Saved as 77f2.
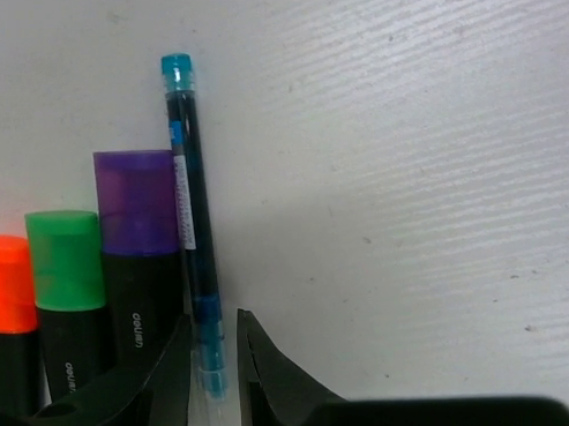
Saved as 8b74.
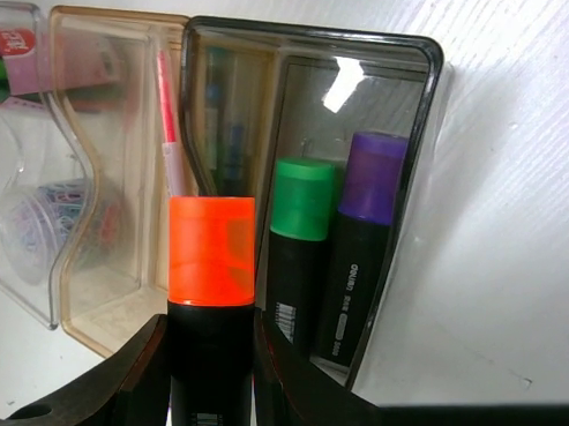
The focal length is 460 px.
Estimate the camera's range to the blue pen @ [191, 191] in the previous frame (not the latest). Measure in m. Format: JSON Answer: {"estimate_m": 0.144}
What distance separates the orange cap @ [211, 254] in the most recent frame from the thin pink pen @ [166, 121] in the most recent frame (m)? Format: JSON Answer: {"estimate_m": 0.133}
